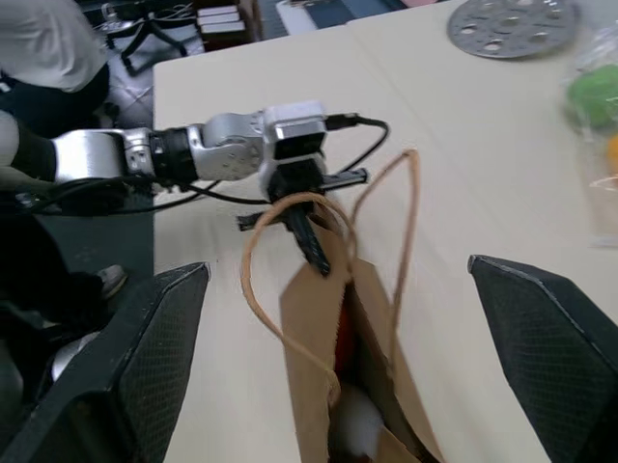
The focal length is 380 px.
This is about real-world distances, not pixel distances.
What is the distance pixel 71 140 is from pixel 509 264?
0.372 metres

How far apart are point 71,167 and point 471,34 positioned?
711mm

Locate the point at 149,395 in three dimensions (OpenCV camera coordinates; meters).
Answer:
(-0.027, 0.029, 0.066)

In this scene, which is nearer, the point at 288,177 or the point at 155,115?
the point at 288,177

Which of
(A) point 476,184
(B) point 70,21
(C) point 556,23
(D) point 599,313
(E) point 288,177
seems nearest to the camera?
(D) point 599,313

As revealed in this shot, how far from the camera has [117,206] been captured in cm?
36.6

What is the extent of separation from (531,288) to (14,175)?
1.199 ft

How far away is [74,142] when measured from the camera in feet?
1.118

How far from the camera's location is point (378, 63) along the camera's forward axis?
0.667 m

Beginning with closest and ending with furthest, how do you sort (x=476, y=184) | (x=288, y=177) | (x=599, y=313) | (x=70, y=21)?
(x=599, y=313) < (x=288, y=177) < (x=476, y=184) < (x=70, y=21)

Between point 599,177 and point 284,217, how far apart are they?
43.3cm

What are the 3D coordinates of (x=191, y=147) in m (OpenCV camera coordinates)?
(-0.103, -0.079, 0.355)

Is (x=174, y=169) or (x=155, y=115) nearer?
(x=174, y=169)

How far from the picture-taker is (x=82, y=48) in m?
1.059

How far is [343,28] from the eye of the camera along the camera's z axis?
0.757m

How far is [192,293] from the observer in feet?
0.295

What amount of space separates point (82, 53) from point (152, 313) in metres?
1.267

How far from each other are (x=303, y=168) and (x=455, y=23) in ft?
1.998

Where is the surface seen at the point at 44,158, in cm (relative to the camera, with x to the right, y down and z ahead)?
(-22.0, -6.3, 32.3)

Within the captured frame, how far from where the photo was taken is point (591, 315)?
2.58 inches

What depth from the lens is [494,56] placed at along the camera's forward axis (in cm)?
65.1

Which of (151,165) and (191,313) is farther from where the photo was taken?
(151,165)

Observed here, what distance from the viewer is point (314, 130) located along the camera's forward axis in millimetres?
304
